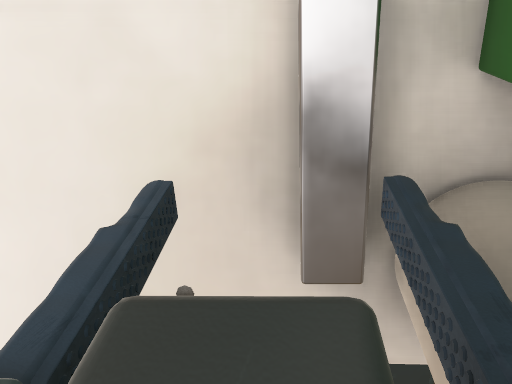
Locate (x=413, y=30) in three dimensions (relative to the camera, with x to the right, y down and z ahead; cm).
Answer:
(6.9, -7.1, 18.7)

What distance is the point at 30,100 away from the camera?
0.213 metres

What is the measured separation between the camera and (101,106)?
212 millimetres

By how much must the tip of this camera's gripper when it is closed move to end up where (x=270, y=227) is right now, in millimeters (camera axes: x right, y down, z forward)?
(0, 17, 65)

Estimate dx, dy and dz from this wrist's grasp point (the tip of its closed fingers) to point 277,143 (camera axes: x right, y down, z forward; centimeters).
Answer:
(0.3, -2.6, 4.5)

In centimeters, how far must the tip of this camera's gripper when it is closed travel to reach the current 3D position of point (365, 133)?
4.5

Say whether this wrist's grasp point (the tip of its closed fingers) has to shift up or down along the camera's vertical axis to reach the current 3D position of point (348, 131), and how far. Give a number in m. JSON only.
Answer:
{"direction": "up", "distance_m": 0.027}

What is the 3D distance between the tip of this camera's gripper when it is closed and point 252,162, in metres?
0.054

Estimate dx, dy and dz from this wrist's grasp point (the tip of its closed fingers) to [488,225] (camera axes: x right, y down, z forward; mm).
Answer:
(88, 12, 9)

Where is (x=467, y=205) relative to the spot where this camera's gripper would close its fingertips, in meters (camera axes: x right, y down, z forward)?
(0.088, 0.004, 0.027)

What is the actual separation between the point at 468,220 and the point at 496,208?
1.3cm

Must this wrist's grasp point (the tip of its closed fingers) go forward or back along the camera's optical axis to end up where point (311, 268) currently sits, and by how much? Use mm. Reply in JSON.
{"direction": "forward", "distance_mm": 34}

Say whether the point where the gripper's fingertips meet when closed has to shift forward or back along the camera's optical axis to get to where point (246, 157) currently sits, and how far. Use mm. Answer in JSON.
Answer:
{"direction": "forward", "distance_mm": 49}

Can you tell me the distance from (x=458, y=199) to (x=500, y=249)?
0.044m

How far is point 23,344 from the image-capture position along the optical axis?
89mm

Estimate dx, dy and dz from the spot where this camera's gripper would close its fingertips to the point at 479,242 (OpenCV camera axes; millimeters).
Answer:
(82, 18, 3)

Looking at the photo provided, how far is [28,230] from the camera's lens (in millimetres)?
246

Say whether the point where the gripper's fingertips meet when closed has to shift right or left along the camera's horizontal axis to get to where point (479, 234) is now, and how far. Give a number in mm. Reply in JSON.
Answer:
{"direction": "right", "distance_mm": 84}

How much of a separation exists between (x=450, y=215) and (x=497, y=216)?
2.1cm

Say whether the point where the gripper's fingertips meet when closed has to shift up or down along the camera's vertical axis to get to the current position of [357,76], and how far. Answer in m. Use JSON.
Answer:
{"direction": "up", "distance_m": 0.047}
